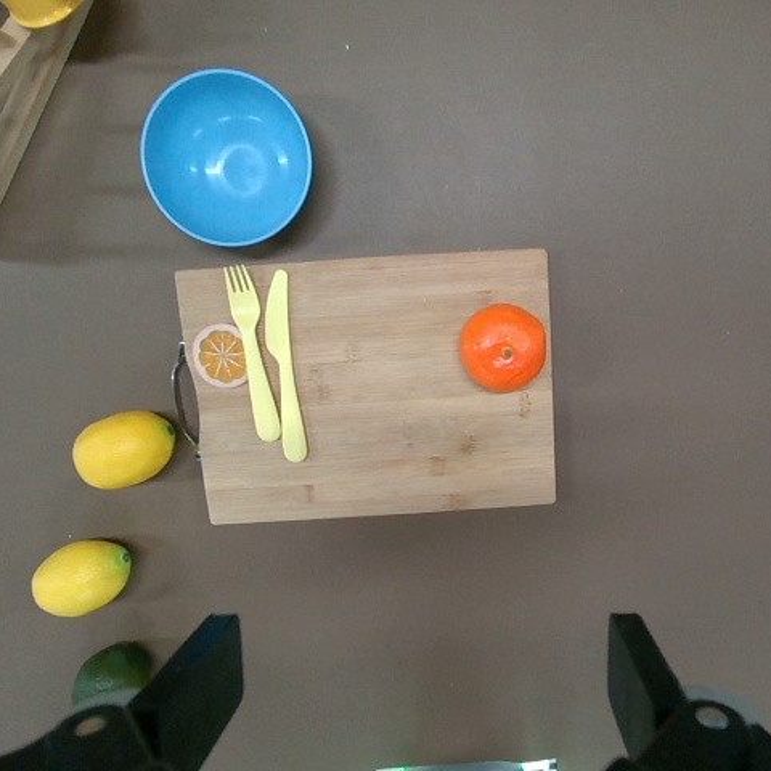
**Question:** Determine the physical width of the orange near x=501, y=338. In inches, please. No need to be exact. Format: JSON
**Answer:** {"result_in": 3}

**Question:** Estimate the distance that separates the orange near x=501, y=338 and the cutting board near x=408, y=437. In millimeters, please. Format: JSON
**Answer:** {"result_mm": 136}

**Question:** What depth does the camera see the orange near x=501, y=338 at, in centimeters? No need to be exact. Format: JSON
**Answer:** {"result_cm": 51}

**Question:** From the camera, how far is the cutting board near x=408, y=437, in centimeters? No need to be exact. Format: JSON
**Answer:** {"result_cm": 57}

